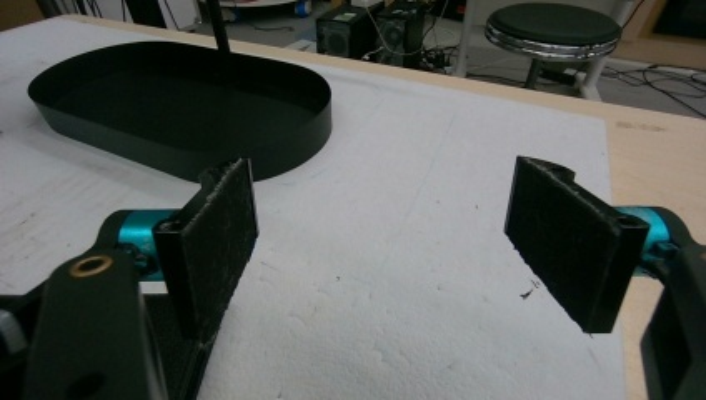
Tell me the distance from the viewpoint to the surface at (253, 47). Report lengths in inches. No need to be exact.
20 inches

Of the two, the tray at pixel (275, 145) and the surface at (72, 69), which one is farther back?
the surface at (72, 69)

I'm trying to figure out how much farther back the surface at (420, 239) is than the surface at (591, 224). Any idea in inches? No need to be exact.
6 inches

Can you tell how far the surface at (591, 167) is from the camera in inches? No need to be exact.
11 inches

